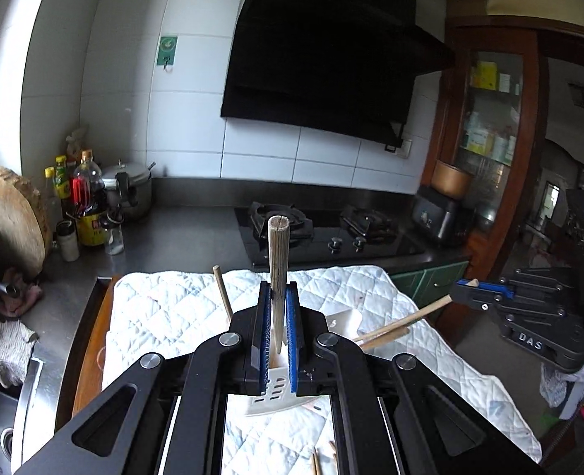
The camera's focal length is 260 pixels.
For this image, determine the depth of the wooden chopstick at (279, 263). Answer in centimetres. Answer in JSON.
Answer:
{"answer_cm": 10.4}
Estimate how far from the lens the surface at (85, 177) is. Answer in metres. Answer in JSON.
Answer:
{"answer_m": 0.527}
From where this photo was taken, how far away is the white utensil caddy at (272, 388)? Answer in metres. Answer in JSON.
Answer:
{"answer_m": 0.287}
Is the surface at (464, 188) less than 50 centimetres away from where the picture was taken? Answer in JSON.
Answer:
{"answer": false}
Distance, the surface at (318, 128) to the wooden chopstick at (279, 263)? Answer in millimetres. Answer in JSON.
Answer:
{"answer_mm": 1028}
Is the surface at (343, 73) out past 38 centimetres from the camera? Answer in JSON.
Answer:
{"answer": true}
